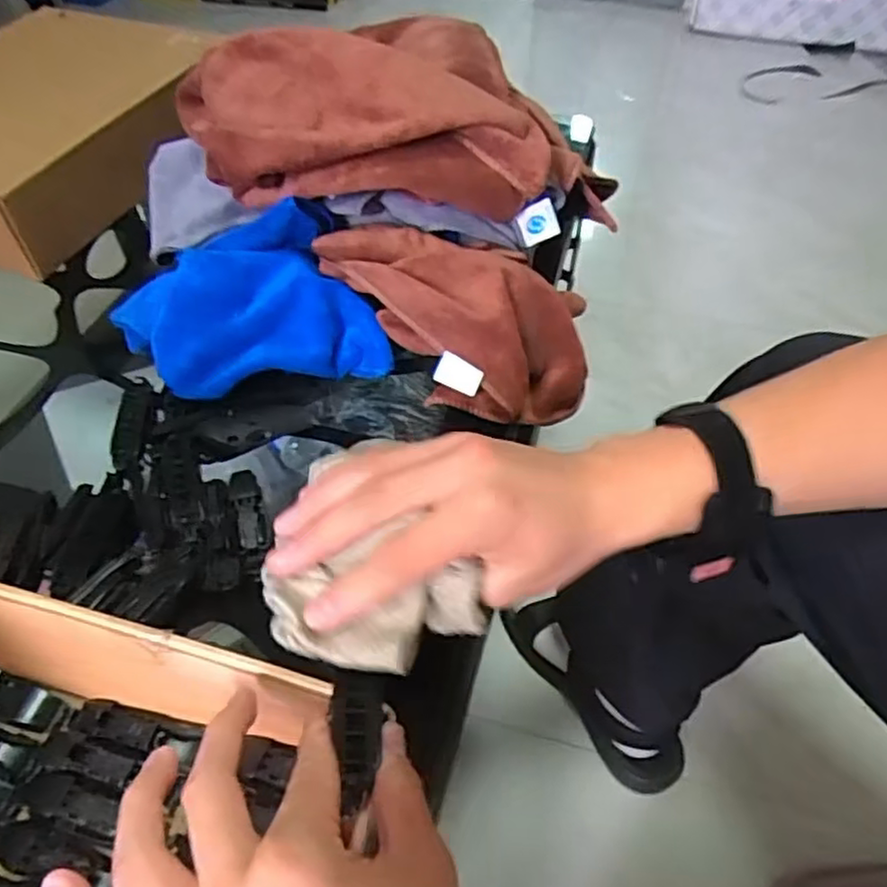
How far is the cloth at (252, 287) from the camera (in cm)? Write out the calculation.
Opposite edges: (111, 322), (325, 212)
True span ≈ 17.8 cm
Span in pixels = √((325 − 111)² + (322 − 212)²) = 241 px
Focal length ≈ 690 px
Distance from the camera = focal length × true span ÷ span in pixels = 690 × 17.8 ÷ 241 = 51.0 cm
